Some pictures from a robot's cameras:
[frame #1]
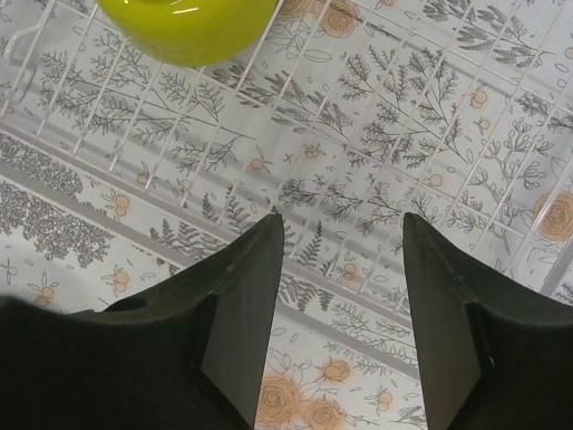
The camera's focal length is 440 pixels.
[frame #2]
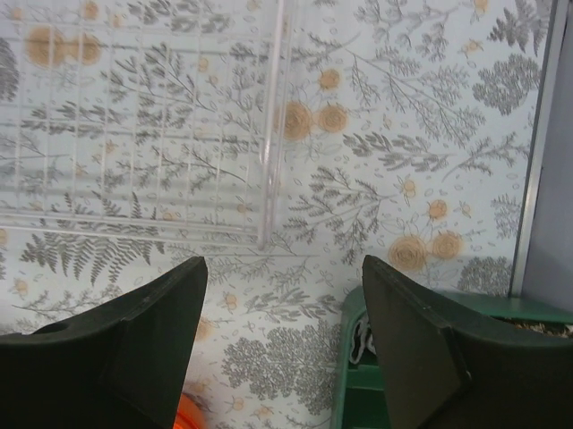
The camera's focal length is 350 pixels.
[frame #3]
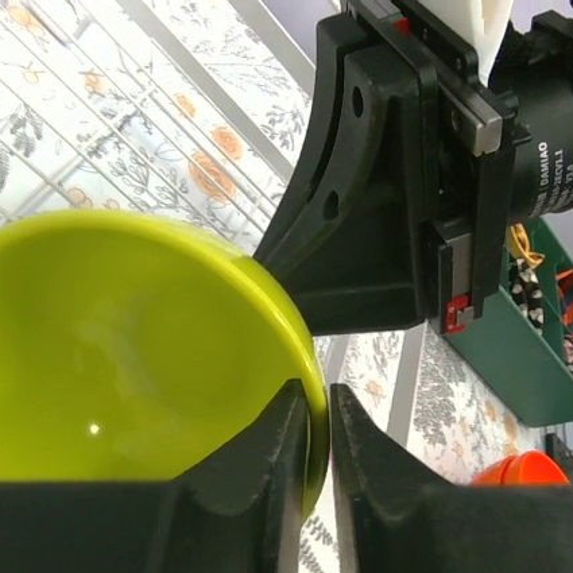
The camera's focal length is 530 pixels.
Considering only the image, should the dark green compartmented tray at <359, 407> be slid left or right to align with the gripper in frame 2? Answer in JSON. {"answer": "left"}
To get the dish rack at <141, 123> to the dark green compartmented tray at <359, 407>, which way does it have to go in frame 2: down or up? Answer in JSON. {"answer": "down"}
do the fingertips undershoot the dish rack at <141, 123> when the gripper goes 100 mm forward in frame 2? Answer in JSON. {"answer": true}
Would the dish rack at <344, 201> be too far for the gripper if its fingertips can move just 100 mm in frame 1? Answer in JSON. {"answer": true}
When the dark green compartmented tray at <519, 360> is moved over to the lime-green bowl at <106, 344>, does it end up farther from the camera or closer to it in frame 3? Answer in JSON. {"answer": "closer"}
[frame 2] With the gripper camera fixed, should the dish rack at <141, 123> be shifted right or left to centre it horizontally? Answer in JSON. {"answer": "right"}
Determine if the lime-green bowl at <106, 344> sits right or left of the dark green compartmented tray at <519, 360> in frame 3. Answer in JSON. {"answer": "left"}
